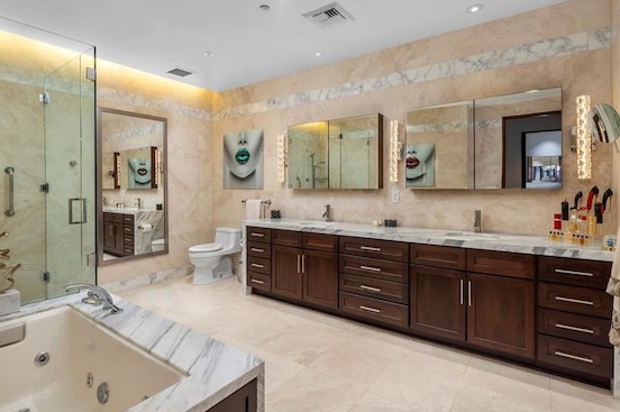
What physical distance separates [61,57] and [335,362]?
3518 mm

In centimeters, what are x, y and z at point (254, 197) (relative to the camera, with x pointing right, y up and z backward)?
(-83, 13, -476)

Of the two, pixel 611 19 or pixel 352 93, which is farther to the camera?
pixel 352 93

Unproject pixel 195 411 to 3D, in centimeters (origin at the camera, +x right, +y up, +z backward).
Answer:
(-38, -69, -108)

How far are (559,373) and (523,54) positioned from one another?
254cm

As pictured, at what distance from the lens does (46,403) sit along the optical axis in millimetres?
1874

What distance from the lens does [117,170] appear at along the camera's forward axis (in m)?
4.07

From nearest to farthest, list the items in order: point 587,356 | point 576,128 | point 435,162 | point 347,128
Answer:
point 587,356, point 576,128, point 435,162, point 347,128

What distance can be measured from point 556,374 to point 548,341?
0.85 feet

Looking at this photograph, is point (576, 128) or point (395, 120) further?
point (395, 120)

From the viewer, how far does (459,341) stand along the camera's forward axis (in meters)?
2.65

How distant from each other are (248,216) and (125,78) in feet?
7.88

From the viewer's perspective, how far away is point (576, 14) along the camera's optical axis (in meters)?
2.67

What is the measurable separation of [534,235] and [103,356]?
10.8 feet

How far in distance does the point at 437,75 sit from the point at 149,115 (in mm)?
3651

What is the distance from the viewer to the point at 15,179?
2557mm

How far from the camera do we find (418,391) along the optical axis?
2.14 m

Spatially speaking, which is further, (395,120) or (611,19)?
(395,120)

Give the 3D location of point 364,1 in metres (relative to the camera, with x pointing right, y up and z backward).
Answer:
(0.45, 1.70, -2.69)

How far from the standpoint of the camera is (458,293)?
8.63ft

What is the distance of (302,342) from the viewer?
2803mm

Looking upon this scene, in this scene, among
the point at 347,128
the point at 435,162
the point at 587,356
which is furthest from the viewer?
the point at 347,128

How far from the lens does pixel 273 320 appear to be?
3284 millimetres
